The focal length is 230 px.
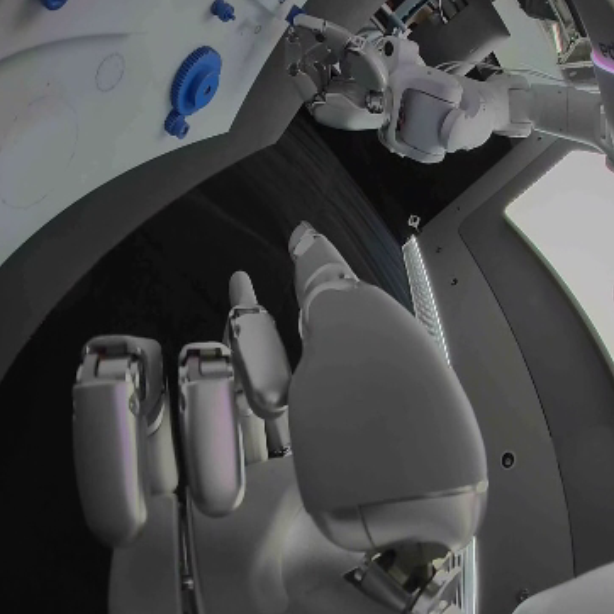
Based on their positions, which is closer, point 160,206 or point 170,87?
point 170,87

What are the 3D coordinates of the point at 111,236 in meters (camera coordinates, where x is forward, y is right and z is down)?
(0.220, -0.244, -0.074)

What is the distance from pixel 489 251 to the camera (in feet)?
6.005

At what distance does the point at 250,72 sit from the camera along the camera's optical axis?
9.95 inches

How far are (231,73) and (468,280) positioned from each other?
2405 mm

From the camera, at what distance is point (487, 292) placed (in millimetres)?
1678

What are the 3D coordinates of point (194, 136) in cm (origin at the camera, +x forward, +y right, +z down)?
(25.6, -15.0, -18.6)

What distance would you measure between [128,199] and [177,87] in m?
0.127

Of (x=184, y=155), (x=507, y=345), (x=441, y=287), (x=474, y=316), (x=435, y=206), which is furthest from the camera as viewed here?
(x=435, y=206)

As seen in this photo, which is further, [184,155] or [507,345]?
[507,345]

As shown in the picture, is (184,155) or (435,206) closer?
(184,155)

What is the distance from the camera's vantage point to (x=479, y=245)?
6.542 feet

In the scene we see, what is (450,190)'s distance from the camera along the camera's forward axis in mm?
2667

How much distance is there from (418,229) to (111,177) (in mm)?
3529

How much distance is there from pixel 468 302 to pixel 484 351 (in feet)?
1.577

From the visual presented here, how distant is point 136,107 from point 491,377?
6.513ft

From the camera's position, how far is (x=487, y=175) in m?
2.282

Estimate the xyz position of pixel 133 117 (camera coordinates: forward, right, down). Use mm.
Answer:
(137, -146, -132)

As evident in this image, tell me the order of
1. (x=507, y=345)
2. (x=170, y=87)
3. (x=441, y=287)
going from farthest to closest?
(x=441, y=287)
(x=507, y=345)
(x=170, y=87)

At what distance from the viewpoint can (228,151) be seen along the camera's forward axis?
1.403 feet

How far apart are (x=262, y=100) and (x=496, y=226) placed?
254.9 centimetres

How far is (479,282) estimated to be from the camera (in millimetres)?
1814

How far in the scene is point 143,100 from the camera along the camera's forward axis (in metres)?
0.135
